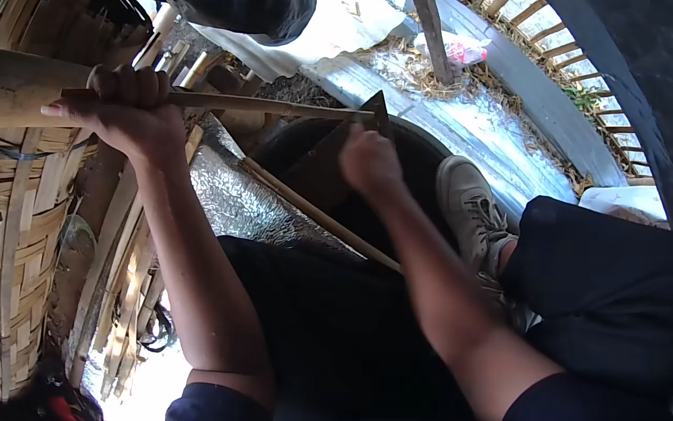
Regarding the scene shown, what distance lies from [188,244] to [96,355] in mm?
666

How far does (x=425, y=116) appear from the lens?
0.90m

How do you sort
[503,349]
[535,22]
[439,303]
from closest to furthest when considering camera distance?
1. [503,349]
2. [439,303]
3. [535,22]

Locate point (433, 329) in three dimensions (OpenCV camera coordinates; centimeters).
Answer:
(11.3, 14.5, 35.9)

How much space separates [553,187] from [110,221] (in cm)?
126.3

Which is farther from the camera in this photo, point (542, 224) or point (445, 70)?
point (445, 70)

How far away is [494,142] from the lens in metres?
0.94

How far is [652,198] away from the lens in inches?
23.65

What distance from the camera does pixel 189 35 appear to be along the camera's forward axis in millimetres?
1051

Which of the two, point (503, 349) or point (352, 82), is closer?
point (503, 349)

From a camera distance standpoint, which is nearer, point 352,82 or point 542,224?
point 542,224

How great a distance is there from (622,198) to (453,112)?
63.0 centimetres

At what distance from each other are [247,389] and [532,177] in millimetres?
1026

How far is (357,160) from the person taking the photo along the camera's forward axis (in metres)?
0.44

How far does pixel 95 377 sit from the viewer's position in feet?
2.02

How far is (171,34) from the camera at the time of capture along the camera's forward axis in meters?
1.04

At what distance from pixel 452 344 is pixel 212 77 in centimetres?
50.4

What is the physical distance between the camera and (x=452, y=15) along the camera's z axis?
87.5 centimetres

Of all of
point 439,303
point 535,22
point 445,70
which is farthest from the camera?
point 535,22

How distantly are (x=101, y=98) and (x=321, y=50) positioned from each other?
74.0 centimetres

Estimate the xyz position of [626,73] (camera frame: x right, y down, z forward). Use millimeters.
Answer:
(480, -210, 336)

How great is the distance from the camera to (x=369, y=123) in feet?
1.88

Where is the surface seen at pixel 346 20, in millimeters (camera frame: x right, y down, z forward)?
(30, -628, 948)
